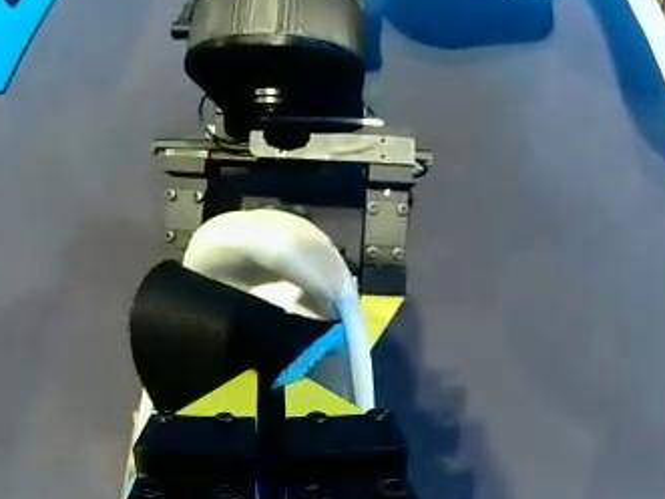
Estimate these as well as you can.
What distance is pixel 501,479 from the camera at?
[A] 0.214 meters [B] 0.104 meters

A

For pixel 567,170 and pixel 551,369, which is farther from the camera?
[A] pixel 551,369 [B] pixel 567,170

B

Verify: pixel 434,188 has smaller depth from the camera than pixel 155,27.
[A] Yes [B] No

A

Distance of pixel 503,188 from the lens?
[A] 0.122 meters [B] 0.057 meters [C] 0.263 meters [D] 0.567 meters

C

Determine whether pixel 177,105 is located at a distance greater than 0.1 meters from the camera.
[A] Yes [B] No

A

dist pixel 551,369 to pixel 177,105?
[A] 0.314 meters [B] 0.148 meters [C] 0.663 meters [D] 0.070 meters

A

